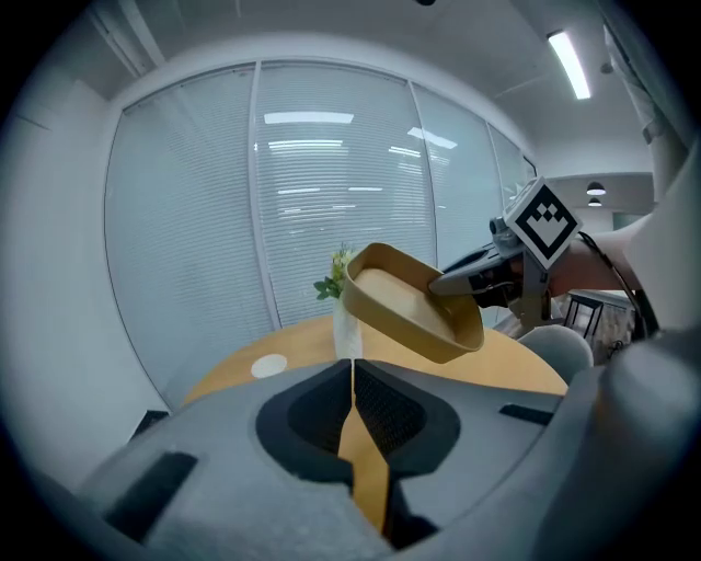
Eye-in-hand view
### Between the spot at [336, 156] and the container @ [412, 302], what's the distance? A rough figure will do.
37 in

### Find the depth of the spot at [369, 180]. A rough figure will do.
35 in

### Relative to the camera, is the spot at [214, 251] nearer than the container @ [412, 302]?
no

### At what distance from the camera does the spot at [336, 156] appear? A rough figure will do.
31 in

